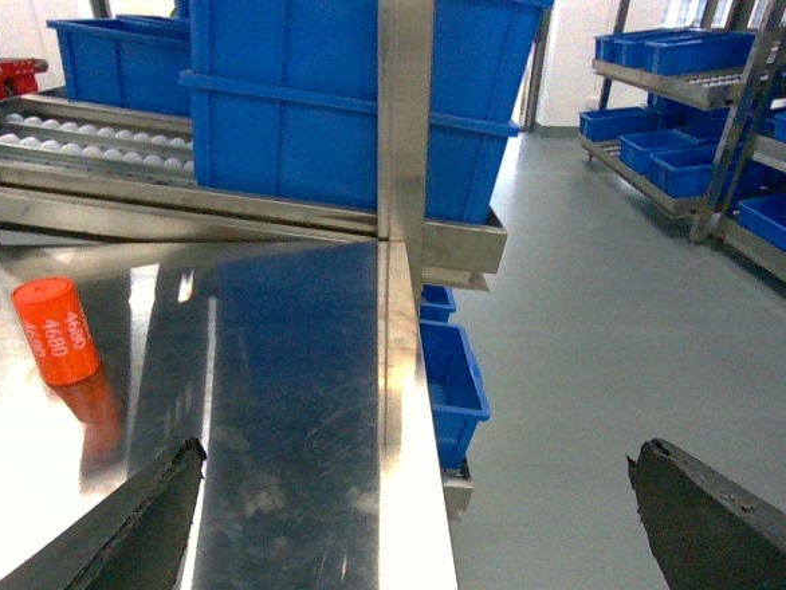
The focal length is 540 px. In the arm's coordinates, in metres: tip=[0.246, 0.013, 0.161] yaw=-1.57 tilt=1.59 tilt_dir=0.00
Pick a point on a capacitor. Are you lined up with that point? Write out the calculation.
Capacitor: at (55, 334)
Spot straight below the gripper: below the image
Gap right in the image ≈ -0.271 m
Gap up in the image ≈ 0.304 m
Image right, in the arm's axes = (cos(yaw), sin(yaw)) = (cos(-1.57), sin(-1.57)) = (0.001, -1.000)
Image up, in the arm's axes = (-sin(yaw), cos(yaw)) = (1.000, 0.001)
Move = gap right × image right + gap up × image up = -0.271 × (0.001, -1.000) + 0.304 × (1.000, 0.001) = (0.304, 0.271) m
Target = tip + move = (0.246, 0.013) + (0.304, 0.271) = (0.550, 0.284) m
Distance to move = √(0.304² + 0.271²) = 0.407 m
Lined up (within 0.02 m)? 0.407 ≥ 0.02, so no
